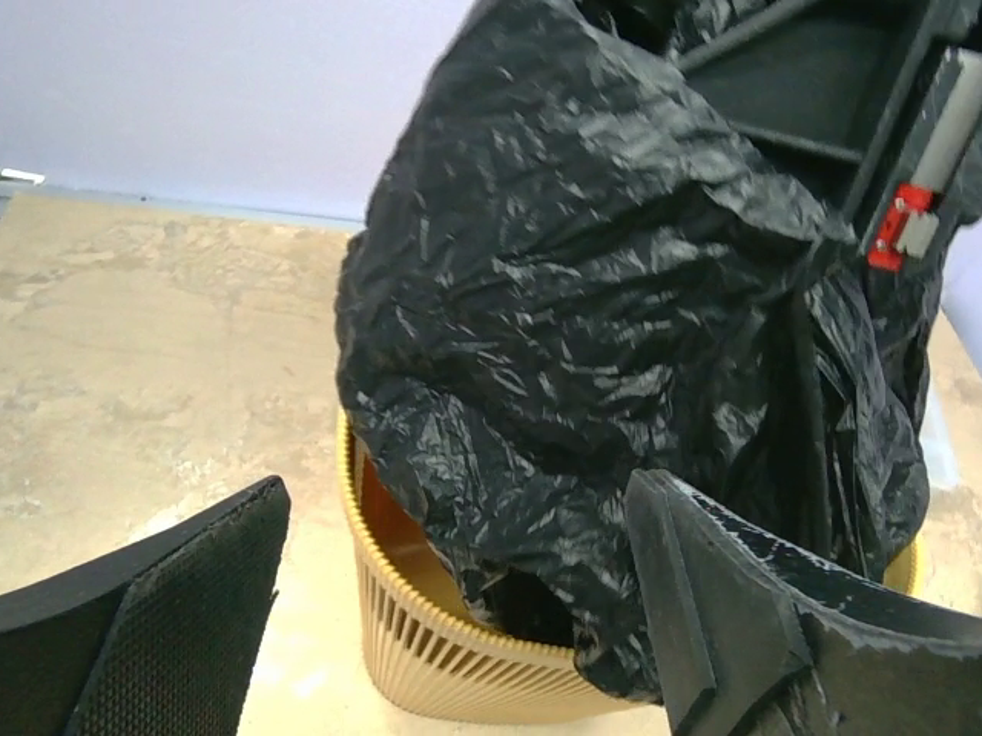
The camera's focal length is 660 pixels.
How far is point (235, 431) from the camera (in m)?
0.554
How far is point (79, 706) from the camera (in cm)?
7.1
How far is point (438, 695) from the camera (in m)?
0.353
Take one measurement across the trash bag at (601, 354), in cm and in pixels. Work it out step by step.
Real size ~ 19.1 cm
Edges: (381, 175), (875, 577)
Apparent size = sqrt((875 - 381)**2 + (577 - 175)**2) = 637 px
